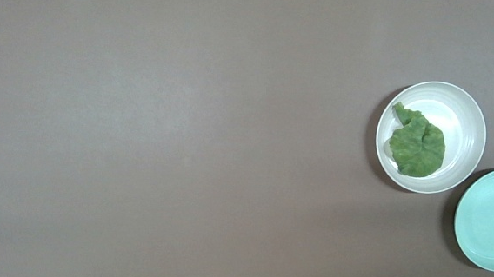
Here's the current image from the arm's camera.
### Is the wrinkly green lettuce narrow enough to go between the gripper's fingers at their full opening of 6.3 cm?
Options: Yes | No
No

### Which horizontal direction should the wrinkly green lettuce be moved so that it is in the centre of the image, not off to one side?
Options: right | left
left

